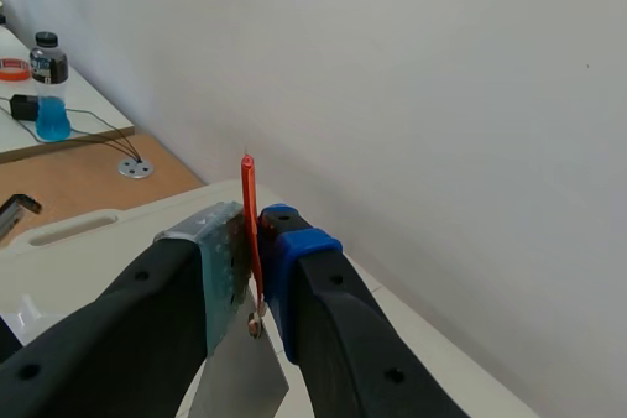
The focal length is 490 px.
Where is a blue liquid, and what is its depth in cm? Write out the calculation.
Pixel: (52, 124)
Edge pixels: (53, 97), (53, 141)
Apparent span = 141 − 97 = 44 px
Real span ≈ 9.4 cm
Depth = focal length × real span ÷ apparent span = 490 × 9.4 ÷ 44 = 104.7 cm
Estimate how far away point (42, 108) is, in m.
1.016
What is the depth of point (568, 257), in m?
0.579
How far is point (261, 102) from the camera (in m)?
0.857
